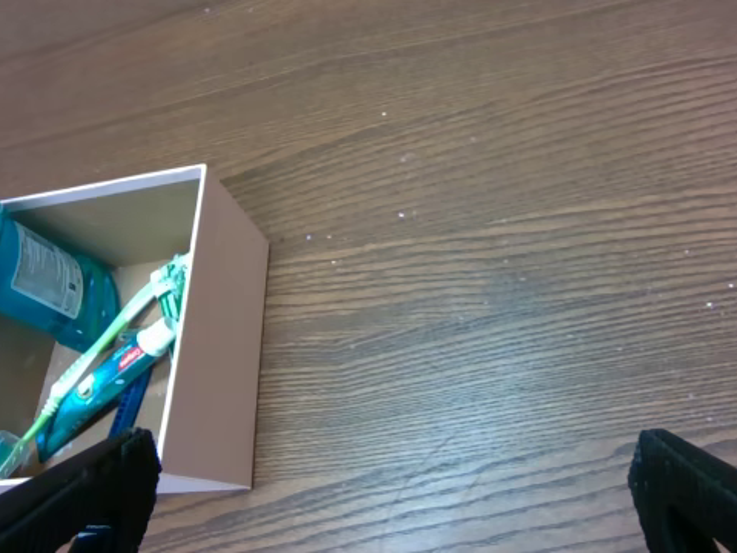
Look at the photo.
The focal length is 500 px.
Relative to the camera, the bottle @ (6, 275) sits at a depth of 32.0 centimeters.
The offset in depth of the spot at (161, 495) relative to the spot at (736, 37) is -5.2 centimeters.
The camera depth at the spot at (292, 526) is 31.0 centimeters.
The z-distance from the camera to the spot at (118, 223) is 37.7 centimeters.
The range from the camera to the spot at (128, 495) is 8.9 centimeters.
